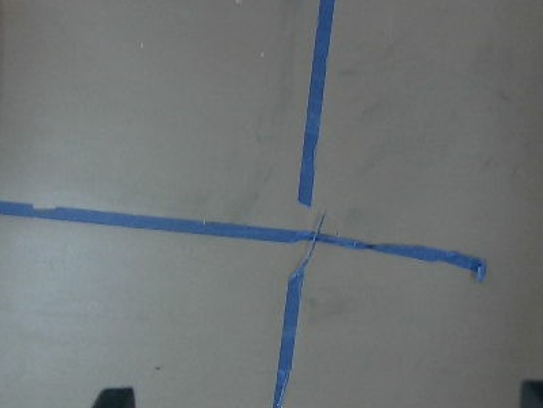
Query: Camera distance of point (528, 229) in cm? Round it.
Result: 45
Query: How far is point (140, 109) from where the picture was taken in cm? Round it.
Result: 43
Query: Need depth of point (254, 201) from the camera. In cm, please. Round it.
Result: 45
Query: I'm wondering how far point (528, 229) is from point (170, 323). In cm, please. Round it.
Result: 27
